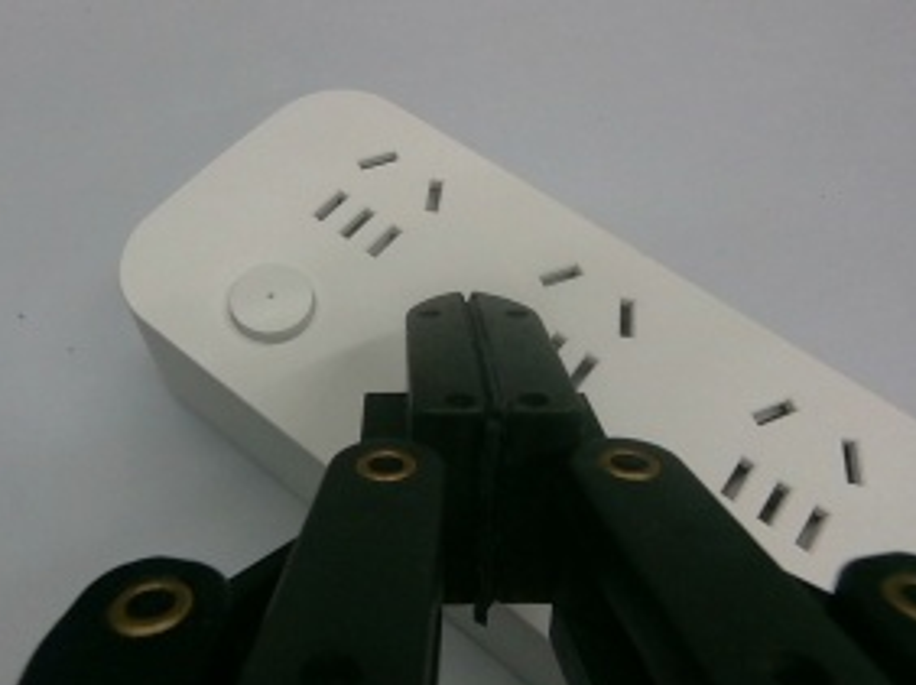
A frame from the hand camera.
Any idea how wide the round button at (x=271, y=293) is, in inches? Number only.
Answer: 0.6
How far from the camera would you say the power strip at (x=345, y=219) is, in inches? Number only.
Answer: 5.1
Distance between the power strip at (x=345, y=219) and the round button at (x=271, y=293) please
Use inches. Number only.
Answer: 0.8
